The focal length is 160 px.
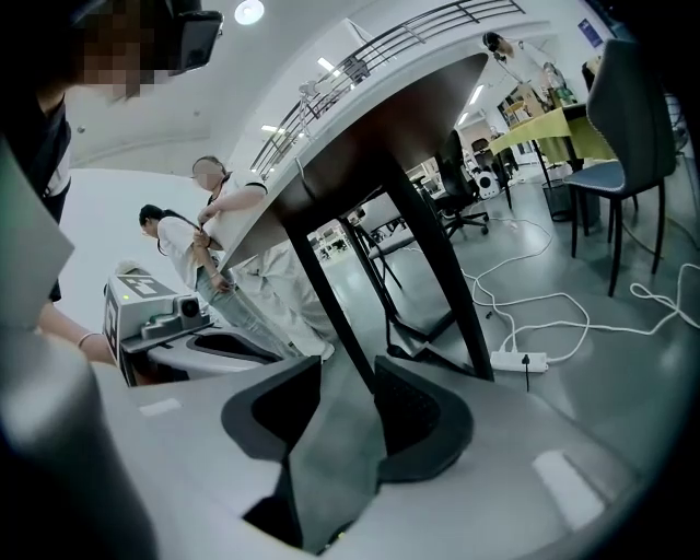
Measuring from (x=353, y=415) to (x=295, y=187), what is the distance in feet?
2.753

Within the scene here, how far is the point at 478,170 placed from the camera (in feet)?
6.118

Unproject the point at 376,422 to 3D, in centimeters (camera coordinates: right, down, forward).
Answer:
(12.5, 58.3, 52.4)

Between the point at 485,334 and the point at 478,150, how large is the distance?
3132 mm

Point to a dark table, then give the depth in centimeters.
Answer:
(377, 137), 19.5 centimeters

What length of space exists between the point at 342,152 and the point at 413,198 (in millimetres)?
169

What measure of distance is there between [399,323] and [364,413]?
1.667 ft

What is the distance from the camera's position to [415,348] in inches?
28.78

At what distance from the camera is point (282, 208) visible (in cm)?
28.4

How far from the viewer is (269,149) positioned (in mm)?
3499

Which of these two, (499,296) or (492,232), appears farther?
(492,232)

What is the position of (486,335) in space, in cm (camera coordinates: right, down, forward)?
(59.3, 25.0, 55.1)

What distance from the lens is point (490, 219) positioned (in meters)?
1.376

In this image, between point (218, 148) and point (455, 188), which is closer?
point (455, 188)

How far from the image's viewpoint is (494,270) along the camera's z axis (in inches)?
31.53

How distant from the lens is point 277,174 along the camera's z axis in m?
3.480

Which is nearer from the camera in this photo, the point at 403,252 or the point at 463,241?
the point at 463,241

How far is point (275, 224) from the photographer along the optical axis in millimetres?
355

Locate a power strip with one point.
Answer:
(514, 359)
